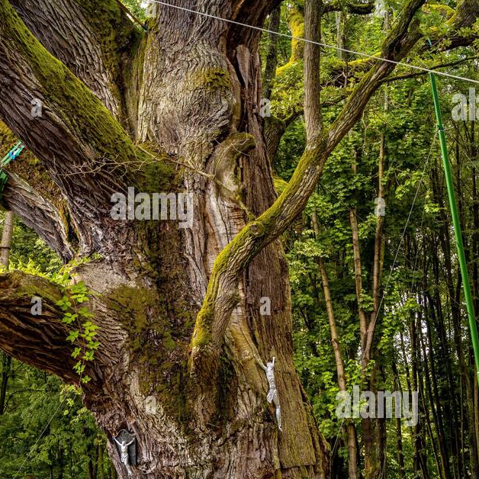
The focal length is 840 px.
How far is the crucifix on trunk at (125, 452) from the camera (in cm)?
657.8
